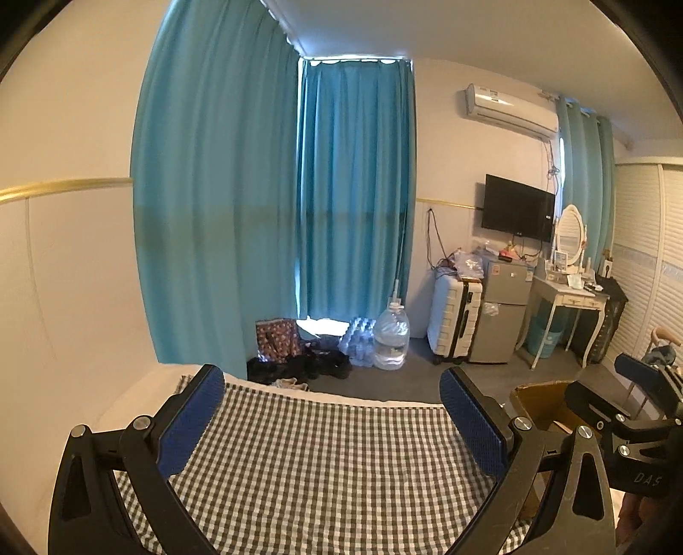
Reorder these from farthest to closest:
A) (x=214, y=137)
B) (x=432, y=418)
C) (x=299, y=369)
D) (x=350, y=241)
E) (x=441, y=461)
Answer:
(x=350, y=241) → (x=299, y=369) → (x=214, y=137) → (x=432, y=418) → (x=441, y=461)

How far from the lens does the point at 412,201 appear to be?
189.6cm

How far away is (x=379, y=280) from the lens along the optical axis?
216.7 centimetres

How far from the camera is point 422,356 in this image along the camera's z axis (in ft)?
6.273

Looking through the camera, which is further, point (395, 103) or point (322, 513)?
point (395, 103)

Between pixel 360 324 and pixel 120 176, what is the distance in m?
1.784

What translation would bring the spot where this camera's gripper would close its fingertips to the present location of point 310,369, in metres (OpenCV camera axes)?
(-0.134, 0.454, 1.497)

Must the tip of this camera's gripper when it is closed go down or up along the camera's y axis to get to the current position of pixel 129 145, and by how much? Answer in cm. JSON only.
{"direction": "up", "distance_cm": 46.5}

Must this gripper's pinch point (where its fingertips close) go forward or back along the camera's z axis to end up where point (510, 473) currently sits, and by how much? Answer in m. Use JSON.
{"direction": "back", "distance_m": 0.085}

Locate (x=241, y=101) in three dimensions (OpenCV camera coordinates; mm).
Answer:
(-459, -971, 1021)

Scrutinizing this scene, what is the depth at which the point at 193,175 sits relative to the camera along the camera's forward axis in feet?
2.754

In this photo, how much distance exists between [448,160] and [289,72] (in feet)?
4.662

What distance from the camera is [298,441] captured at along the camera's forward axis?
1.679 feet

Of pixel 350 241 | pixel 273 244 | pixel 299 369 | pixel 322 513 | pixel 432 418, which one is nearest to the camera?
pixel 322 513

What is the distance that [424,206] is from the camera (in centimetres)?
189.4

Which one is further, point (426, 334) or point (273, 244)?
point (426, 334)

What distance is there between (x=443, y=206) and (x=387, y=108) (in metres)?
0.942

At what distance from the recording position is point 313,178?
1.999m

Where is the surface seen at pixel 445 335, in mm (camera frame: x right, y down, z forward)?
(806, 303, 1733)

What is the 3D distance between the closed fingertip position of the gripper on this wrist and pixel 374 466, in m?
0.467

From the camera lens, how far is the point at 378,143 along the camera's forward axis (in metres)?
1.840

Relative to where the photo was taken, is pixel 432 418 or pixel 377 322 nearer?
pixel 432 418

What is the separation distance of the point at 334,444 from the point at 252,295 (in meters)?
1.216

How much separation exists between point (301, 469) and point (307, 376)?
1190mm

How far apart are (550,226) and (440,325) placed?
137.0 cm

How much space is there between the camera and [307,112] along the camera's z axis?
1.808 meters

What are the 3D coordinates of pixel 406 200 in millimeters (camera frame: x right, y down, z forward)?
(589, -724, 1933)
